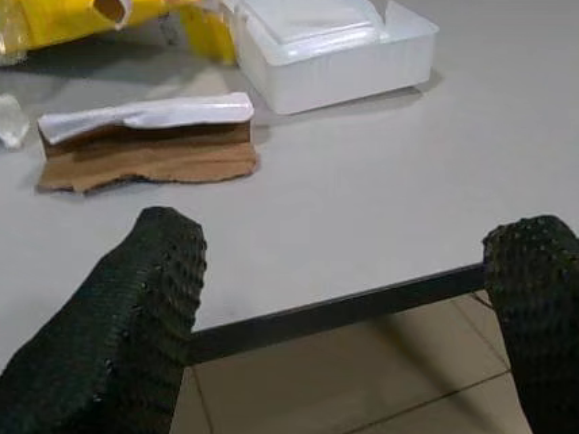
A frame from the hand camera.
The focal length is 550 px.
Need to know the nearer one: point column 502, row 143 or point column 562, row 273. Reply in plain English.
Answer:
In this photo, of point column 502, row 143 and point column 562, row 273, the one closer to the camera is point column 562, row 273.
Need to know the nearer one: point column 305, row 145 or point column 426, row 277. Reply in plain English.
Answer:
In this photo, of point column 305, row 145 and point column 426, row 277, the one closer to the camera is point column 426, row 277.
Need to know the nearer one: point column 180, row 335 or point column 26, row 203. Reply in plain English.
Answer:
In this photo, of point column 180, row 335 and point column 26, row 203, the one closer to the camera is point column 180, row 335.
